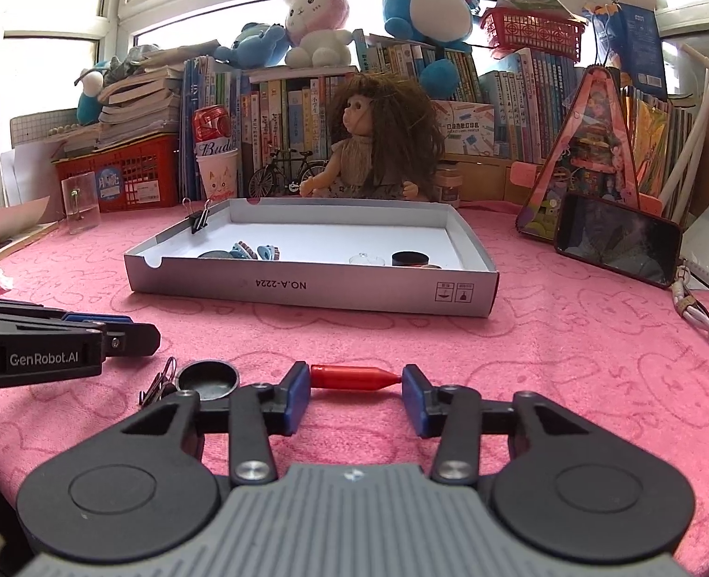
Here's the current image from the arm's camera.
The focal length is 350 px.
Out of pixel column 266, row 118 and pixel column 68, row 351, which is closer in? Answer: pixel column 68, row 351
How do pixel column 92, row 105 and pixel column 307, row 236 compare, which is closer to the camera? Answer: pixel column 307, row 236
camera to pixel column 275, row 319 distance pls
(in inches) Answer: 9.3 inches
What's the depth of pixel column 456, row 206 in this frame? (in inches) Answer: 21.8 inches
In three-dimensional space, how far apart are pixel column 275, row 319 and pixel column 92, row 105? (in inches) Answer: 30.8 inches
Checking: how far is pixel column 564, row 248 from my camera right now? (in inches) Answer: 14.4 inches
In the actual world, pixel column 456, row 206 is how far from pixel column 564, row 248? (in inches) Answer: 8.8 inches
